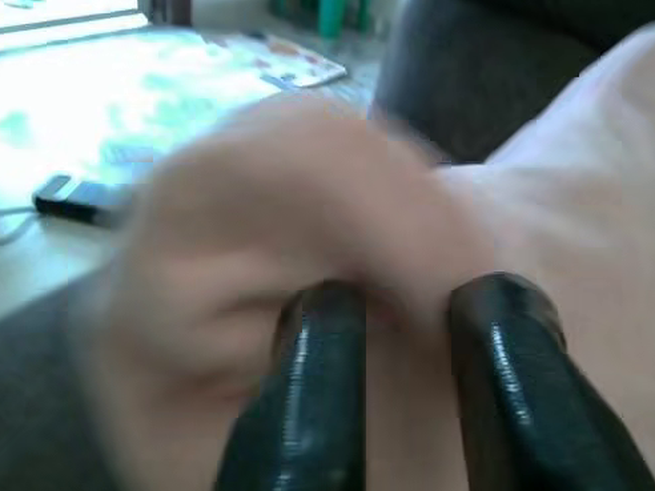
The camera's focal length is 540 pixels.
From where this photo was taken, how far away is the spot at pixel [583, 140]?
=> About 24.1 cm.
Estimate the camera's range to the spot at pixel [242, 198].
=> About 9.4 cm.
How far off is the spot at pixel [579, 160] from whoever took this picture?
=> About 21.7 cm.
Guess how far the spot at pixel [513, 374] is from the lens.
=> About 6.4 cm.
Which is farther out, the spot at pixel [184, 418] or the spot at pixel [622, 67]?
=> The spot at pixel [622, 67].
